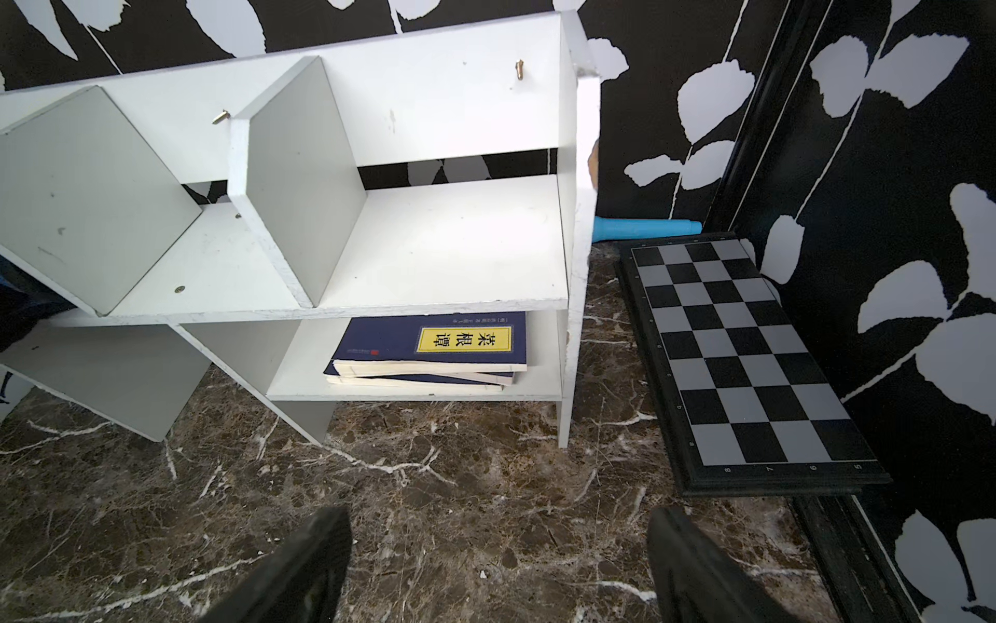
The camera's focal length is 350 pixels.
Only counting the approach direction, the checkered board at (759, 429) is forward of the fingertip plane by 0.22 m.
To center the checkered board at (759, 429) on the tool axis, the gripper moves 0.28 m to the right and 0.17 m down.
